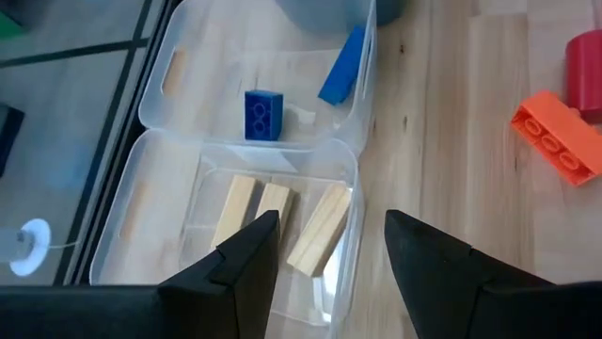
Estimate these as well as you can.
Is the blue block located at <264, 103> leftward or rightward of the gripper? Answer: left
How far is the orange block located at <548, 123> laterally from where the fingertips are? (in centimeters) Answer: right by 15.4 centimetres
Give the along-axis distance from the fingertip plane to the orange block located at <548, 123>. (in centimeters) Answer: around 10.5 centimetres
